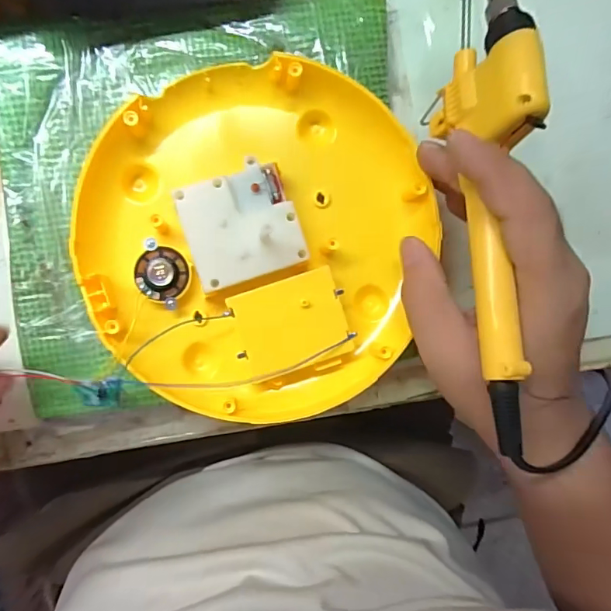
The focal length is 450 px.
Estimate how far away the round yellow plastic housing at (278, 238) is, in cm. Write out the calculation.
Edges: (70, 233), (443, 233)
True size ≈ 19.9 cm
Size in the image = 443 − 70 = 373 px
Distance = focal length × true size ÷ size in the image = 450 × 19.9 ÷ 373 = 24.0 cm
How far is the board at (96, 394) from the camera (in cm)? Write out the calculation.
Edges: (77, 390), (122, 383)
True size ≈ 2.4 cm
Size in the image = √((122 − 77)² + (390 − 383)²) = 46 px
Distance = focal length × true size ÷ size in the image = 450 × 2.4 ÷ 46 = 23.5 cm
